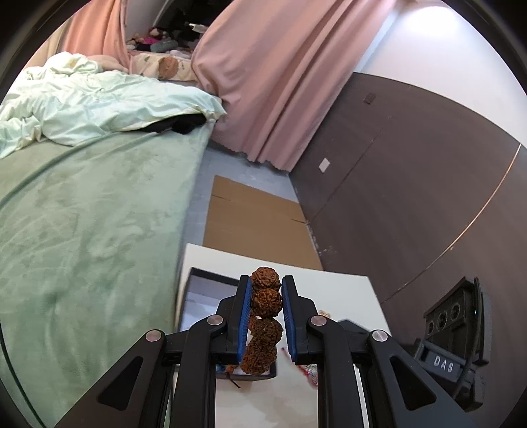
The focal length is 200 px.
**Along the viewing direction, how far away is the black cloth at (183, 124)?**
Approximately 56.2 cm.

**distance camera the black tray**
Approximately 21.9 cm.

